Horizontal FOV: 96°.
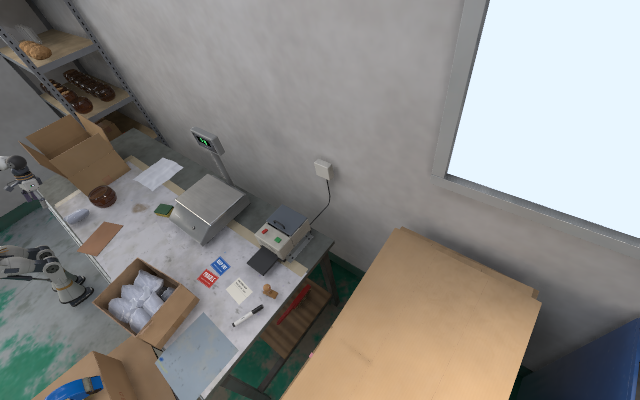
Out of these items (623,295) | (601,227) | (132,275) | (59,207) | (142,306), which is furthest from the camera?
(59,207)

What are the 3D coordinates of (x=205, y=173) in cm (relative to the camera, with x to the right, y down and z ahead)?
(-71.9, -16.6, 181.5)

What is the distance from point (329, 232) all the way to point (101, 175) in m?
1.49

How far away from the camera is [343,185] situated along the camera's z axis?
4.402 feet

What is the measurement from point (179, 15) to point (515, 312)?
5.542 feet

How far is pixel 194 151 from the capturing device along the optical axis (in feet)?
7.88

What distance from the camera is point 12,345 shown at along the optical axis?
2029mm

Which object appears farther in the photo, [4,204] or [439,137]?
[4,204]

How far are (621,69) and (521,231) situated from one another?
0.51 metres

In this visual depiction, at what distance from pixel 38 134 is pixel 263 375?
6.827 feet

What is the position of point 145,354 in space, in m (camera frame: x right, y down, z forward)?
(-0.764, 0.676, 1.266)

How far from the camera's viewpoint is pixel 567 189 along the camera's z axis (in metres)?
0.72

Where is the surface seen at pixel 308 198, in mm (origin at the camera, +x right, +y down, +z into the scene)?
(-66, -9, 1662)

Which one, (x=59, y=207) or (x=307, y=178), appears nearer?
(x=307, y=178)

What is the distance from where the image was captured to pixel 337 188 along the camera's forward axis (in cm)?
139.2

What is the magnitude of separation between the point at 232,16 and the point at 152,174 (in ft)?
4.08

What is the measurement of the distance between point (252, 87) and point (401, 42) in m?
0.74

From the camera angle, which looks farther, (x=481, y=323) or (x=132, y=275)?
(x=132, y=275)

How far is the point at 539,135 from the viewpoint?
2.209 ft

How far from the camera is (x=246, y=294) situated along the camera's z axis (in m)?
1.23

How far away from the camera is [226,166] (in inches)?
85.11

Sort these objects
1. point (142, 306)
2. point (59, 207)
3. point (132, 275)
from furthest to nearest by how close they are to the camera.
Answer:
point (59, 207), point (132, 275), point (142, 306)

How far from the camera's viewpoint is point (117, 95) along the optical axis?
93.17 inches
